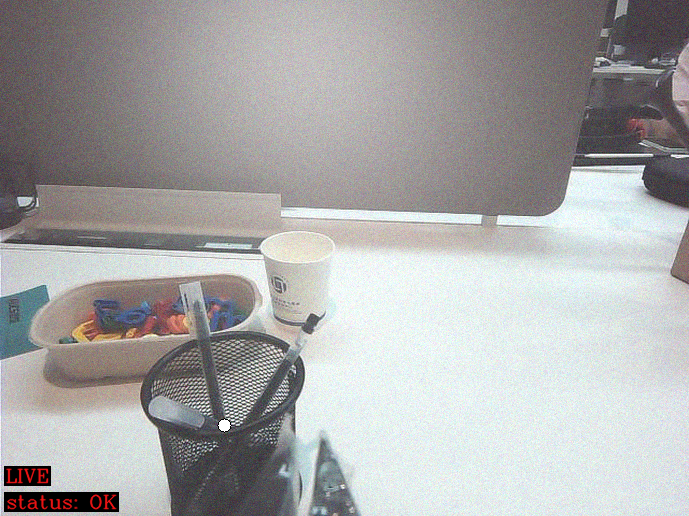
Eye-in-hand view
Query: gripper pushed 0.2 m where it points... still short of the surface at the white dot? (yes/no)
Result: No
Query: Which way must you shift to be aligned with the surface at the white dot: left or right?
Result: Left
